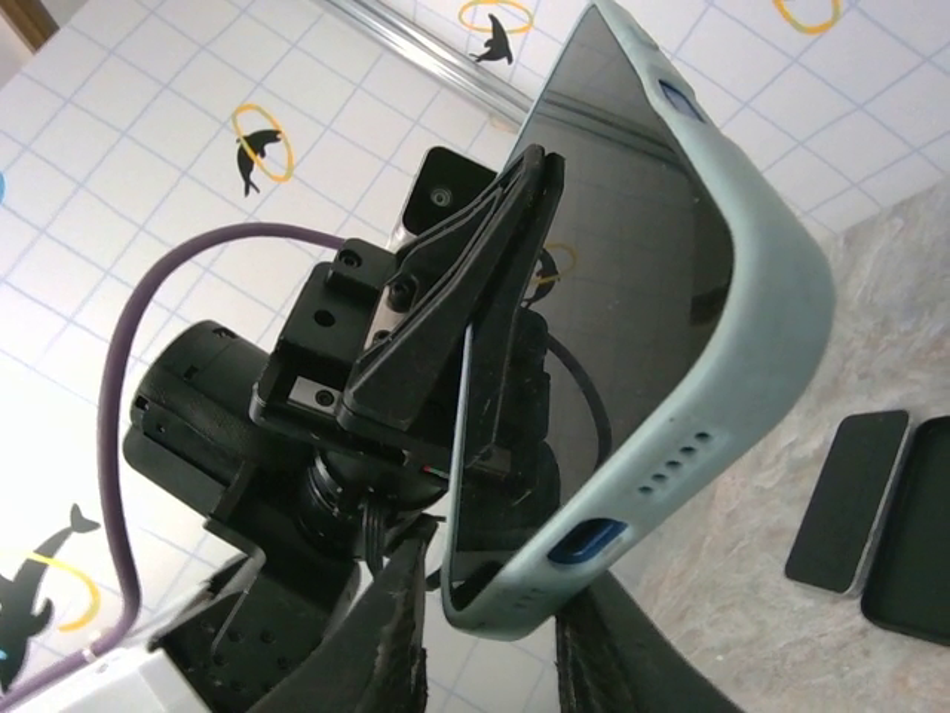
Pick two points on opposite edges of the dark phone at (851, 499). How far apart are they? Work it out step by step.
Actual span ≈ 14.4 cm
Edges: (819, 587), (883, 412)
Span in the image = √((883 - 819)² + (587 - 412)²) = 186 px
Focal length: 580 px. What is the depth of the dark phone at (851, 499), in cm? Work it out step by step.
Distance = focal length × actual span / span in the image = 580 × 14.4 / 186 = 44.9 cm
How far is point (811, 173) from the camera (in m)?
0.65
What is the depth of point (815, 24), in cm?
51.5
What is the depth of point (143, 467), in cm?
24.5
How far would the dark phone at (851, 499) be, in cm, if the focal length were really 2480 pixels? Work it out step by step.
Distance = focal length × actual span / span in the image = 2480 × 14.4 / 186 = 192.0 cm
